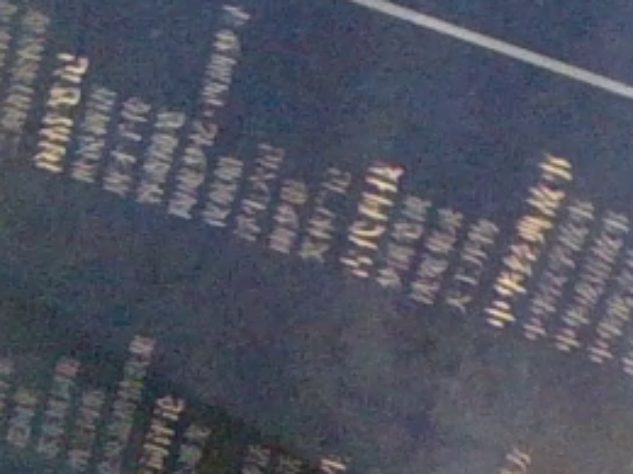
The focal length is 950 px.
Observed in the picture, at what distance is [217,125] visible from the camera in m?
0.085

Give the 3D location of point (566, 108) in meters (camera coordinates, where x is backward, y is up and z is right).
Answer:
(-0.080, 0.011, 0.021)

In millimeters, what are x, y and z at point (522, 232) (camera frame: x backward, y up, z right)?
(-83, 0, 18)

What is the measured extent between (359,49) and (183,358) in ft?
0.109

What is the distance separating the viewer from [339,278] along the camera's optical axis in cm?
8.7

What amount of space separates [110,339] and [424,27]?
1.63 inches

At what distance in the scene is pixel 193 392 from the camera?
0.301 ft

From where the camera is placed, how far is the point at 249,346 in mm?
90

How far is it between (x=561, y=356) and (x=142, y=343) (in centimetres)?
3.9

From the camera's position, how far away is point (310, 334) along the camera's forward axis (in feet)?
0.290

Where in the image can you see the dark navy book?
[88,188]

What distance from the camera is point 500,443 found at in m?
0.088

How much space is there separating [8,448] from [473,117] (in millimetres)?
56

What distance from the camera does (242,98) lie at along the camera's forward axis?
0.084m

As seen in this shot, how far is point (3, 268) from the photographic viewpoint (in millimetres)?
92
